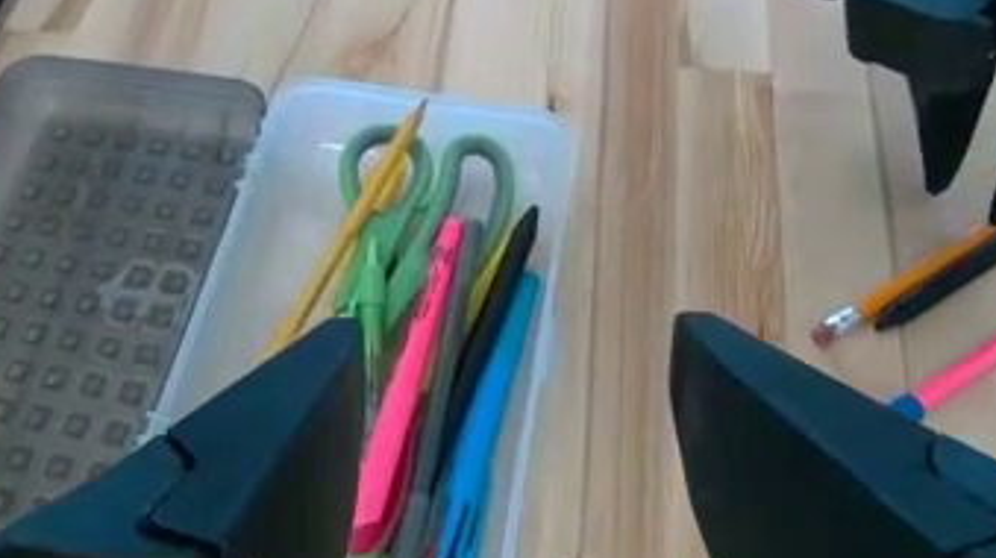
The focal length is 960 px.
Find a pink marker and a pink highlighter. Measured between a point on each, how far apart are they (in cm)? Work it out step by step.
Pink marker: at (941, 389), depth: about 35.9 cm
Pink highlighter: at (392, 436), depth: about 33.1 cm
Offset across the image: about 20.7 cm
Depth offset = 35.9 - 33.1 = 2.8 cm
Total distance = sqrt(offset across the image^2 + depth offset^2) = sqrt(20.7^2 + 2.8^2) = 20.9 cm
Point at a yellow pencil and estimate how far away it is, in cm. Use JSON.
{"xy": [392, 162], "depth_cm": 40.4}
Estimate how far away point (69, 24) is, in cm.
50.3
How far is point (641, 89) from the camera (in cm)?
45.4
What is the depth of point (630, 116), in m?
0.445
